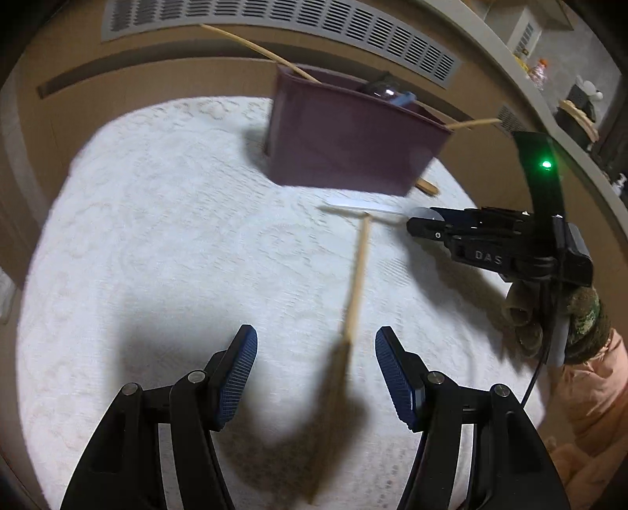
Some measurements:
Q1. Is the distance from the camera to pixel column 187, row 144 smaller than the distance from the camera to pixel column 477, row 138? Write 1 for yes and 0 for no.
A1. 1

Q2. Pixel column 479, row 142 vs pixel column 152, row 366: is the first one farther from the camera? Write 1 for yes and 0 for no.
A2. 1

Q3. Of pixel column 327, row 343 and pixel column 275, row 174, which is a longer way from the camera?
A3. I think pixel column 275, row 174.

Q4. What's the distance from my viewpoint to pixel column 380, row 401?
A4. Its depth is about 13.5 centimetres.

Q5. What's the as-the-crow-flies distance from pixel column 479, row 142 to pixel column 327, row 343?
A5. That's roughly 64.6 centimetres.

